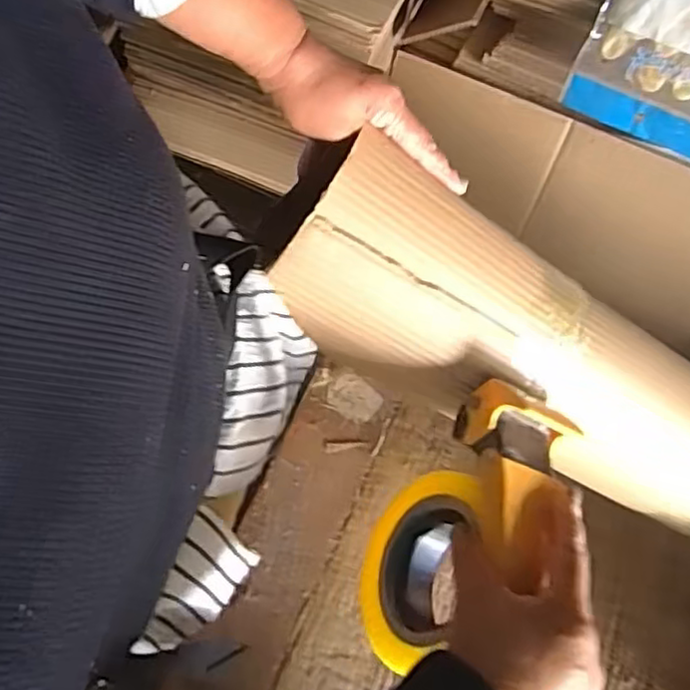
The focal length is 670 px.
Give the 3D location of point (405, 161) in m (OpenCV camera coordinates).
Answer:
(0.040, -0.122, 0.415)

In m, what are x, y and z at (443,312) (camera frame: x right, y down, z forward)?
(0.063, -0.026, 0.431)

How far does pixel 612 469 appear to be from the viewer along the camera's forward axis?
20.12 inches

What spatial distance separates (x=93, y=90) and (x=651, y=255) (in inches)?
23.38

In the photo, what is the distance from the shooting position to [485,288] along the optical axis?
43.4 centimetres

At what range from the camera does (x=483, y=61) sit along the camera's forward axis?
0.639 m

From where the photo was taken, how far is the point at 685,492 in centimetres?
52.0

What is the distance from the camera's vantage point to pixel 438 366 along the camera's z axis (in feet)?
1.496

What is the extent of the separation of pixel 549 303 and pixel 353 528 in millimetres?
314

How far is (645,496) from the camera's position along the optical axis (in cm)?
52.7

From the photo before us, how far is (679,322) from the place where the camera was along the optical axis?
26.38 inches

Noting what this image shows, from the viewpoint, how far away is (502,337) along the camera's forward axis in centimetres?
44.6

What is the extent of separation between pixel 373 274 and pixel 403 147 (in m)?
0.085

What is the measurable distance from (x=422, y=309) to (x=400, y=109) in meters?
0.128

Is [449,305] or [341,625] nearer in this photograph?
[449,305]

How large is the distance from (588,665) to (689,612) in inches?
12.60

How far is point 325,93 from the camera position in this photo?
1.256 ft

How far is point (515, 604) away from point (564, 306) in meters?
0.187

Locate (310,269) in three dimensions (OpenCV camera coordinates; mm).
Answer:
(-21, -51, 412)
